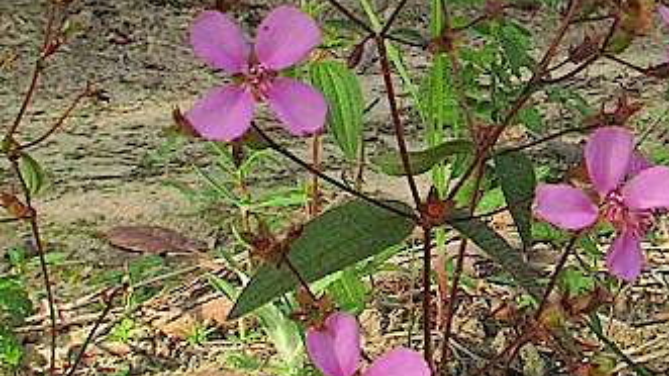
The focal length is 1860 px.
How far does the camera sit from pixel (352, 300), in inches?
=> It's 25.1 inches away.
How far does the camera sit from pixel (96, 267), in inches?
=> It's 31.7 inches away.
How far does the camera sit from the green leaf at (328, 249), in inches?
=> It's 20.6 inches away.
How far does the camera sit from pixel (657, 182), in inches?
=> It's 19.0 inches away.
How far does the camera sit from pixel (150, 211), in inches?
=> It's 34.3 inches away.
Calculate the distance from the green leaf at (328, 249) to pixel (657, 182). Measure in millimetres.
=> Looks like 99 millimetres.
